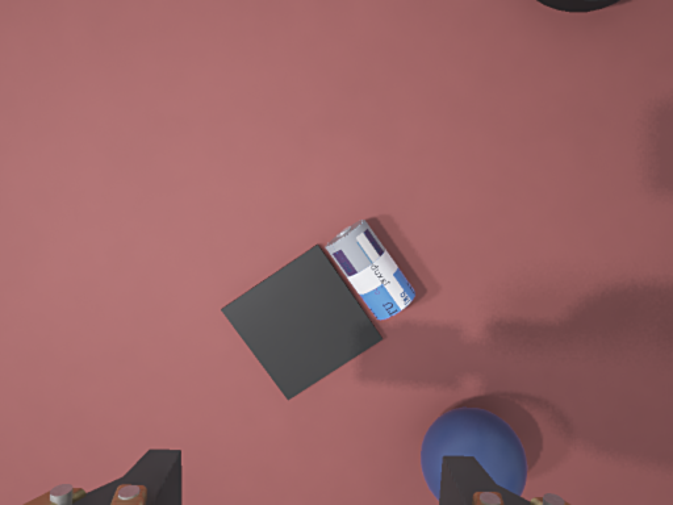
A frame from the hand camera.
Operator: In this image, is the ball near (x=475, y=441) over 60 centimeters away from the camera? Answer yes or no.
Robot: no
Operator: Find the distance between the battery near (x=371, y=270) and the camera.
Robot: 24.9 centimeters
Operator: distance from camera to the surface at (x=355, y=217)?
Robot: 27.0 centimeters
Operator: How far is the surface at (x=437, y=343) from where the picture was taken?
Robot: 28.3 centimeters
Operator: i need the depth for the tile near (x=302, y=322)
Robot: 27.6 centimeters
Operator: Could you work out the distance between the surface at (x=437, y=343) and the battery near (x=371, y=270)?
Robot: 7.0 centimeters
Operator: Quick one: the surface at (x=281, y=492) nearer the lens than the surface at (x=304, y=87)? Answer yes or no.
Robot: no
